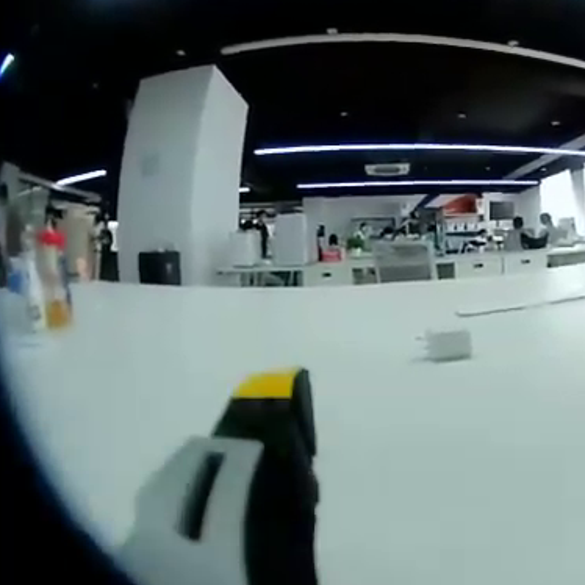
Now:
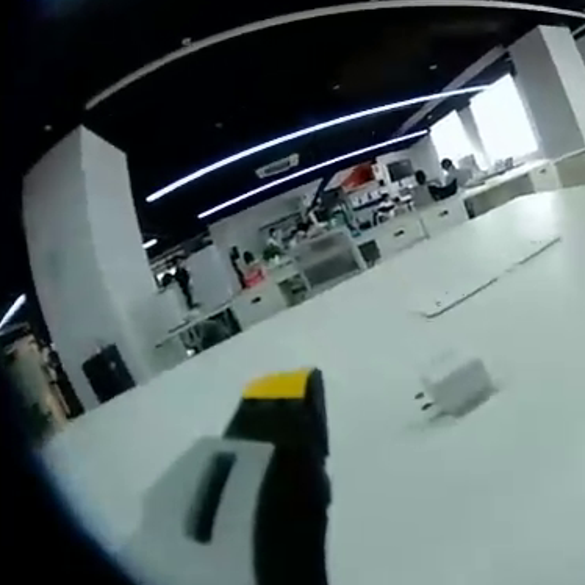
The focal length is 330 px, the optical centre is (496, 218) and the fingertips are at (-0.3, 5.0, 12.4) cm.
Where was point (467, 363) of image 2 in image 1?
[459, 331]
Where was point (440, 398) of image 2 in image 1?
[432, 345]
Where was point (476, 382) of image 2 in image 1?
[461, 348]
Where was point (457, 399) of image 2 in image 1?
[443, 354]
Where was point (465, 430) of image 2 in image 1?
[439, 372]
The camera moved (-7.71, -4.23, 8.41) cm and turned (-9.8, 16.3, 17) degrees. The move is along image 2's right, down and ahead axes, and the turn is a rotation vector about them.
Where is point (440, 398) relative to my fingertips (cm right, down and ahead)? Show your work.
Same point in image 1: (432, 345)
Lens distortion: too large to triangulate
Estimated depth ≈ 26.4 cm
Right of the camera ≈ -5.1 cm
Down from the camera ≈ 16.2 cm
Offset = (right, down, depth) - fingertips = (-5.1, 16.2, 26.4) - (-0.3, 5.0, 12.4) = (-4.8, 11.2, 14.0) cm
If I closed now, would that point be between the fingertips? no
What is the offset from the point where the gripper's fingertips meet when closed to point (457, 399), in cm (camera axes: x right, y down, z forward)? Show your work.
Same point in image 1: (443, 354)
Lens distortion: too large to triangulate
Estimated depth ≈ 27.2 cm
Right of the camera ≈ -3.6 cm
Down from the camera ≈ 16.8 cm
Offset = (right, down, depth) - fingertips = (-3.6, 16.8, 27.2) - (-0.3, 5.0, 12.4) = (-3.3, 11.8, 14.8) cm
If I closed now, would that point be between the fingertips? no
